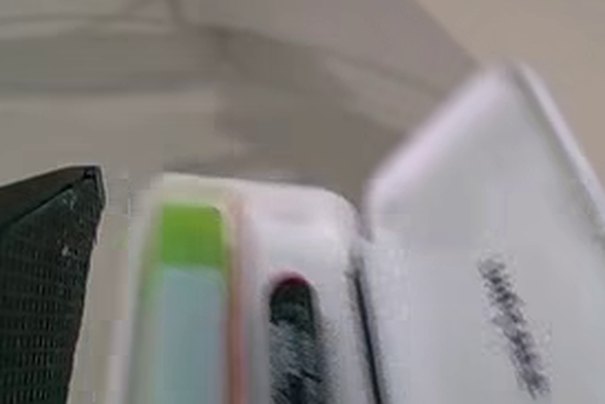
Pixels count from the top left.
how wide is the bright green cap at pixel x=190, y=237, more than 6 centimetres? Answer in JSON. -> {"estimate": false}
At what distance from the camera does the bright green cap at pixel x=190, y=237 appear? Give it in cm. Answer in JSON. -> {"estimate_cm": 31}
